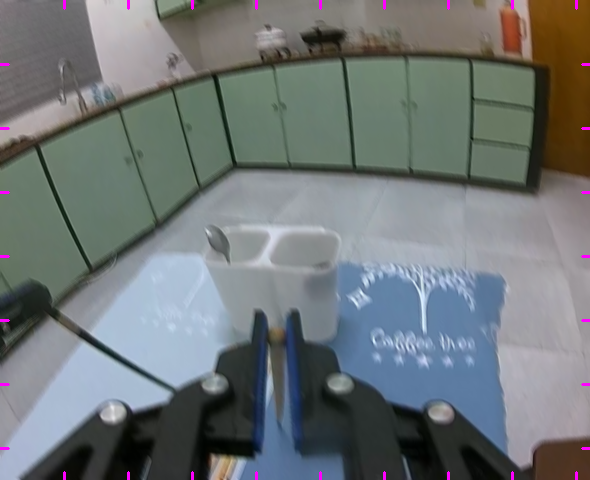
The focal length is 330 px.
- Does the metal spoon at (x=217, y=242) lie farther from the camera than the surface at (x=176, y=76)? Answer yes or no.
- No.
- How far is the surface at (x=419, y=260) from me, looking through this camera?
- Roughly 1.28 meters.
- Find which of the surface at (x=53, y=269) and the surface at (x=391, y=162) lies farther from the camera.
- The surface at (x=391, y=162).
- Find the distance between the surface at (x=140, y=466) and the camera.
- Roughly 0.06 meters.
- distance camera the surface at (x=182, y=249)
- Roughly 1.59 meters.
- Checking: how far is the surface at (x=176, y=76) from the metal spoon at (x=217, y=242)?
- Roughly 2.43 meters.
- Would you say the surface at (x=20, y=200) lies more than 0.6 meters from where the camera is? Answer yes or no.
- Yes.
